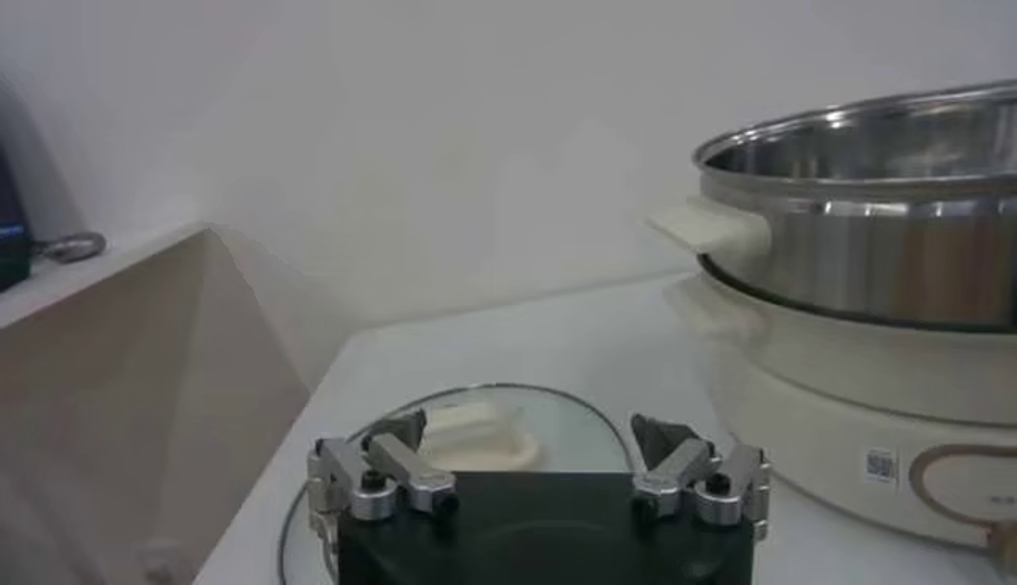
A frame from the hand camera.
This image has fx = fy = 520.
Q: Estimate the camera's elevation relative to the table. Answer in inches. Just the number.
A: 12.2
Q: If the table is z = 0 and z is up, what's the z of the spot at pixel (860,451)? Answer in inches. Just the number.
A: 2.6
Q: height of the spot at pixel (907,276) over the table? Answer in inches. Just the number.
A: 7.2
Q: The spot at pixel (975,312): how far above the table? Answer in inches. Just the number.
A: 6.6
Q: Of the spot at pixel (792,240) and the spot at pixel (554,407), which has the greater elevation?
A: spot at pixel (792,240)
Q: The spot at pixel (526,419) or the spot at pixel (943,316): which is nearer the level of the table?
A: spot at pixel (526,419)
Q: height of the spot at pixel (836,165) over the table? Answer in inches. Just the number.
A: 6.9
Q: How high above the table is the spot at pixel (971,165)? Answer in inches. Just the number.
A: 6.5
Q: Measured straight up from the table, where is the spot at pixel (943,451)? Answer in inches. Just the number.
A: 3.3
